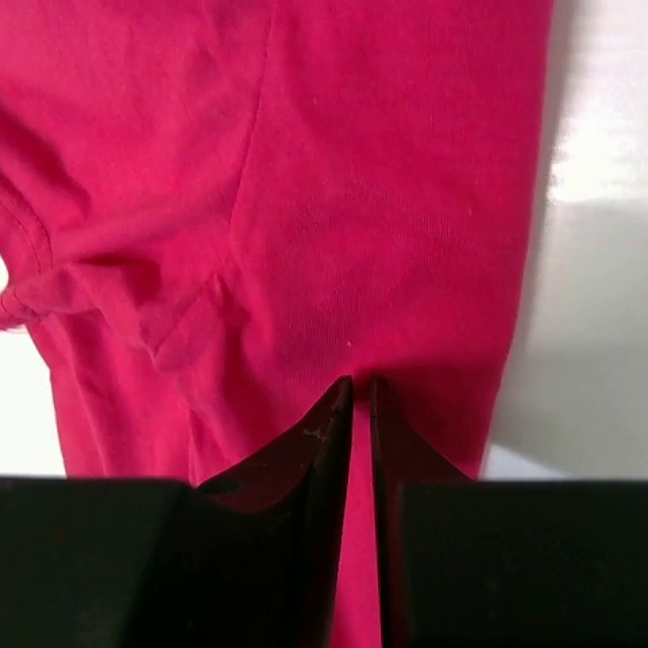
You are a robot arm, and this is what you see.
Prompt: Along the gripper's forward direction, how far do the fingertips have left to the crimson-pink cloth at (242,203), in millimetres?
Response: 31 millimetres

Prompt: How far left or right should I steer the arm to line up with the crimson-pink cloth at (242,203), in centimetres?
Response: 3.1 centimetres left

